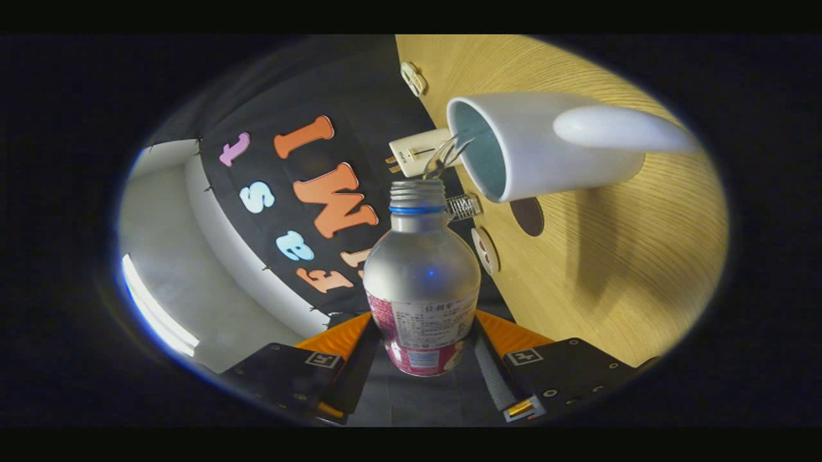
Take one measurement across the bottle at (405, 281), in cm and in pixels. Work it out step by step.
Physical size ≈ 6.0 cm
Endpoints: (366, 292), (477, 261)
Apparent size = √((477 - 366)² + (292 - 261)²) = 115 px
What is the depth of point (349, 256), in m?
1.15
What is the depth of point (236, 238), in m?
1.12
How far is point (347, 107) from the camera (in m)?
0.66
